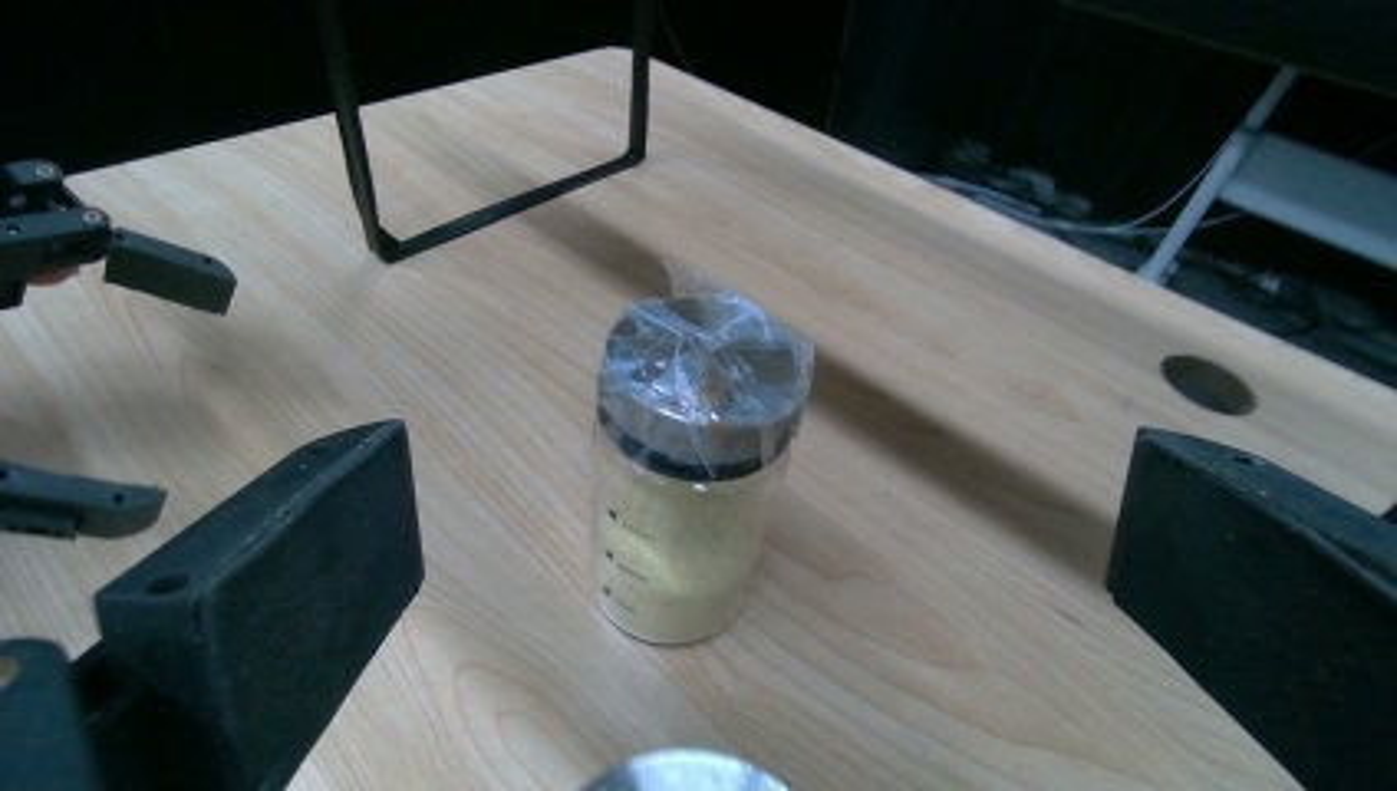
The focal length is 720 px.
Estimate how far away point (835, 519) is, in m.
0.29
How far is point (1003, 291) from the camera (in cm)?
43.1
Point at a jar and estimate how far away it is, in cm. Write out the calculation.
Location: (706, 364)
Edge pixels: (595, 439), (775, 492)
Apparent size = √((775 - 595)² + (492 - 439)²) = 188 px
Real size ≈ 5.2 cm
Distance from the camera = focal length · real size / apparent size = 720 · 5.2 / 188 = 19.9 cm
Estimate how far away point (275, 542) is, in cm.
6.2
